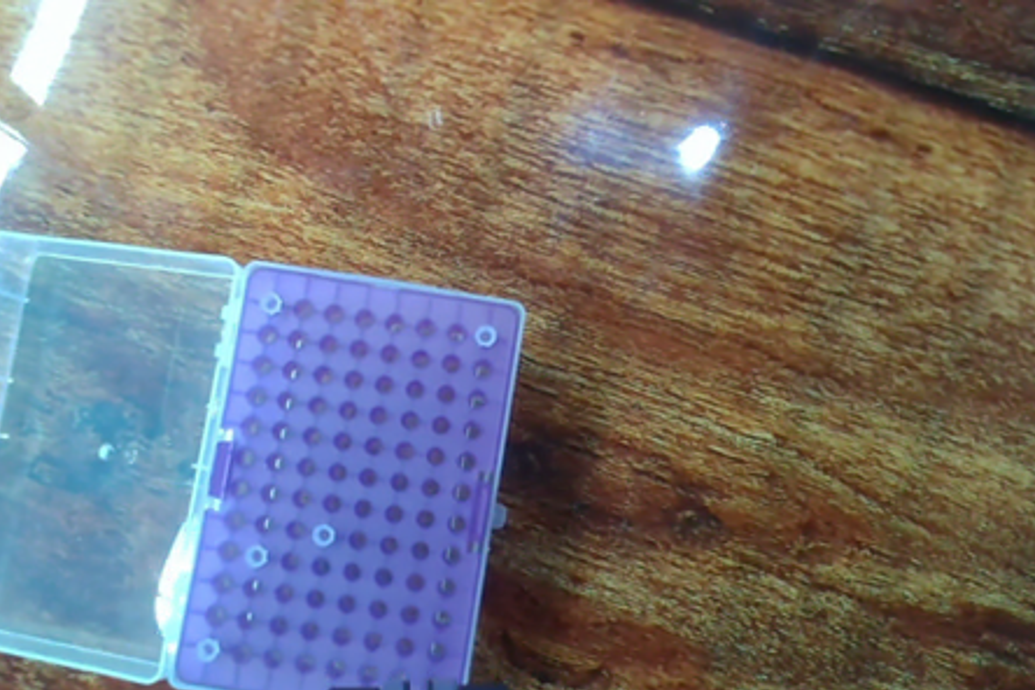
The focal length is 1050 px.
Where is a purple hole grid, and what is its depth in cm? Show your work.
Position in the image: (374, 369)
Edge pixels: (226, 475), (491, 517)
Apparent size = √((491 − 226)² + (517 − 475)²) = 268 px
Real size ≈ 7.6 cm
Depth = focal length × real size ÷ apparent size = 1050 × 7.6 ÷ 268 = 29.8 cm
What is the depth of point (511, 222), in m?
0.35
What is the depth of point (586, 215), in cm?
34.8
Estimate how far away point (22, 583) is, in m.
0.34
